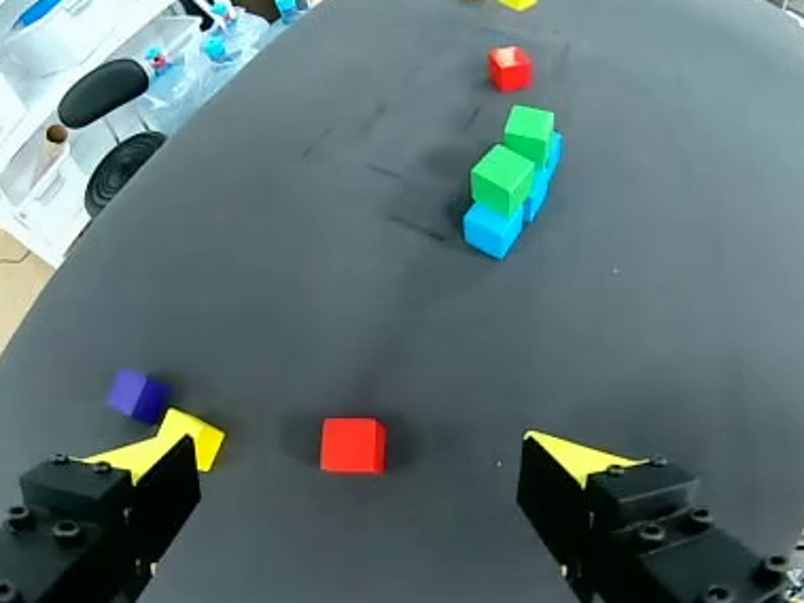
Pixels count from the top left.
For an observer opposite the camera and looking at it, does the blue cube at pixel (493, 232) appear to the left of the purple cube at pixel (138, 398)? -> Yes
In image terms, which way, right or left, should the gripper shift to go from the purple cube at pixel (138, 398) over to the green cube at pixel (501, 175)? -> Right
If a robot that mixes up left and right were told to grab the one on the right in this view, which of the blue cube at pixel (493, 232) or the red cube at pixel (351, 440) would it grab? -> The red cube
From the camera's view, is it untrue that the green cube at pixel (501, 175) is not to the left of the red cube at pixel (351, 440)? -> No
